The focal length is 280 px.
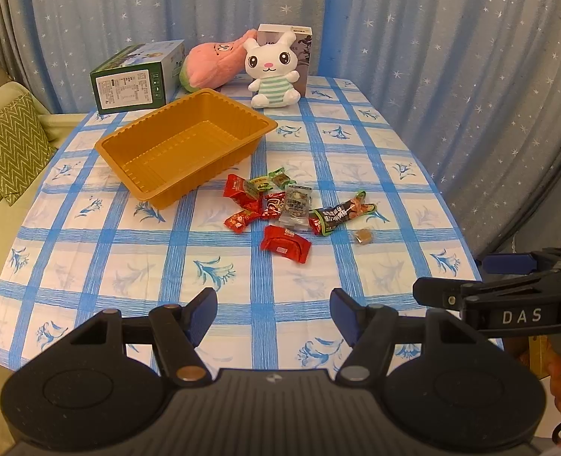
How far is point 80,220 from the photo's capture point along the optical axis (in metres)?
0.383

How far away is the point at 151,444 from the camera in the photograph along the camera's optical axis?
36mm

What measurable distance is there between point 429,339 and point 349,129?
0.605m

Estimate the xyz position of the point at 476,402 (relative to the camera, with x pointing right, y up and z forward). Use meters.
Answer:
(0.044, -0.039, 0.041)

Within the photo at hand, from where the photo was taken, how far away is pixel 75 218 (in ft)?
1.255

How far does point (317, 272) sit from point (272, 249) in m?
0.067

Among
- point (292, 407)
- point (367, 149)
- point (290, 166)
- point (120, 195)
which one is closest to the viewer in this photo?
point (292, 407)

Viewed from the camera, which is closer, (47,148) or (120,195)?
(120,195)

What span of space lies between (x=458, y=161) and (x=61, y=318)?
4.350 ft

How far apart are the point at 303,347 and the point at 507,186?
1233 mm

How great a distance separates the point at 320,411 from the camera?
48mm

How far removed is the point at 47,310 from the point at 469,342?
445 mm

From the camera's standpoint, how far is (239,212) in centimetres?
42.5

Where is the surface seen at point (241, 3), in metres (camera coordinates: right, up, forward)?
(-0.124, 0.741, 0.697)

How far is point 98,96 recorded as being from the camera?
21.67 inches

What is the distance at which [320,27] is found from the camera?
2.315ft

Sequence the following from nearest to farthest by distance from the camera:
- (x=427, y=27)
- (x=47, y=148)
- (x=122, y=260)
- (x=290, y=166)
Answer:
(x=122, y=260), (x=290, y=166), (x=427, y=27), (x=47, y=148)

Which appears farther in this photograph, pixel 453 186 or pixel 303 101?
pixel 453 186

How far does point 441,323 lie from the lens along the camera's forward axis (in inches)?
3.11

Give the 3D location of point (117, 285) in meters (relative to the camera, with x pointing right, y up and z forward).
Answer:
(-0.217, -0.077, 0.324)

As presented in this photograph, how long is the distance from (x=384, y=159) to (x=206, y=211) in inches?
14.66

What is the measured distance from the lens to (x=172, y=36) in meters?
0.787

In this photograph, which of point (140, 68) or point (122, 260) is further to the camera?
point (140, 68)
